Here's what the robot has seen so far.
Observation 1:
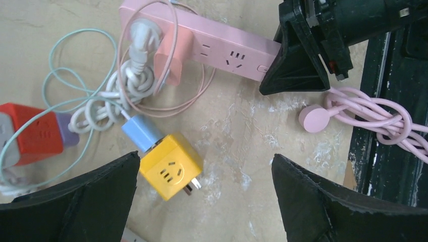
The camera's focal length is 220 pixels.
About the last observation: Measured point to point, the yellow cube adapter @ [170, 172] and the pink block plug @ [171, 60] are 128 mm apart.
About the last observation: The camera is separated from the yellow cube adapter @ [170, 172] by 254 mm.
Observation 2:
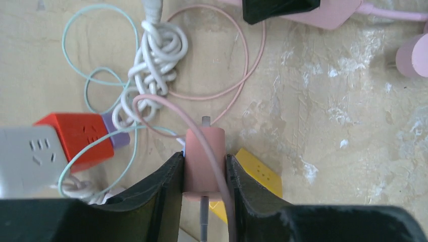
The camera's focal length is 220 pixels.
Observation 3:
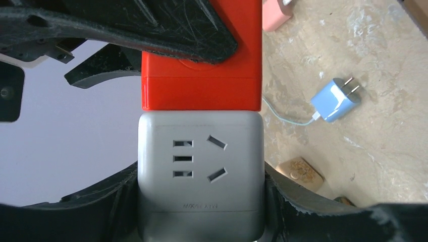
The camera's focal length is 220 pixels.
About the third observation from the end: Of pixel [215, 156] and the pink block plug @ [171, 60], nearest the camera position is the pink block plug @ [171, 60].
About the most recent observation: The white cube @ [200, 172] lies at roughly 91 mm from the camera.
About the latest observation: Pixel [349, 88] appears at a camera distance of 277 mm.
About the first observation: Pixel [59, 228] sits 71 mm from the camera.
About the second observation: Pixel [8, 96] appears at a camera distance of 355 mm.
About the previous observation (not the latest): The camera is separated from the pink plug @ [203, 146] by 130 mm.
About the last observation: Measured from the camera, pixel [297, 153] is 367 mm away.
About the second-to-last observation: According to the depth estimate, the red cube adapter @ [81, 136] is 225 mm from the camera.
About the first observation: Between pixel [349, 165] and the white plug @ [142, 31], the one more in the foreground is the white plug @ [142, 31].
